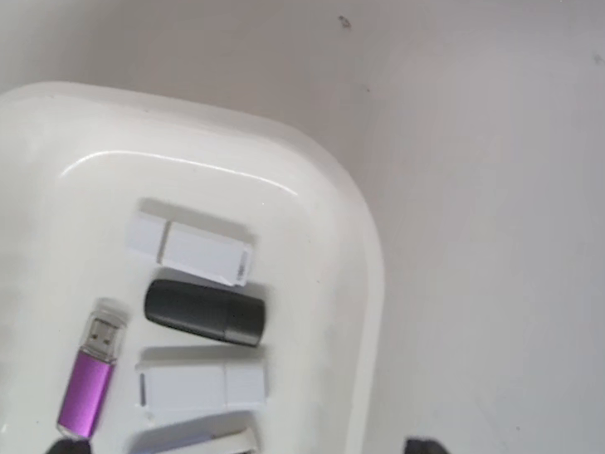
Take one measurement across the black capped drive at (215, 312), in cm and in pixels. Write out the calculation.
Physical size ~ 5.2 cm
Edge pixels: (145, 294), (264, 326)
Size in the image = sqrt((264 - 145)**2 + (326 - 294)**2) = 123 px
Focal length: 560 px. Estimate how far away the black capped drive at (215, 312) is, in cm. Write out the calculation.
Depth = focal length * physical size / size in the image = 560 * 5.2 / 123 = 23.7 cm
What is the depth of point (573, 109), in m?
0.230
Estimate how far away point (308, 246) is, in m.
0.240
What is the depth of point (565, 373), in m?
0.222
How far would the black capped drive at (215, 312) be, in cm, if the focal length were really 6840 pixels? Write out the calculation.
Depth = focal length * physical size / size in the image = 6840 * 5.2 / 123 = 289.2 cm
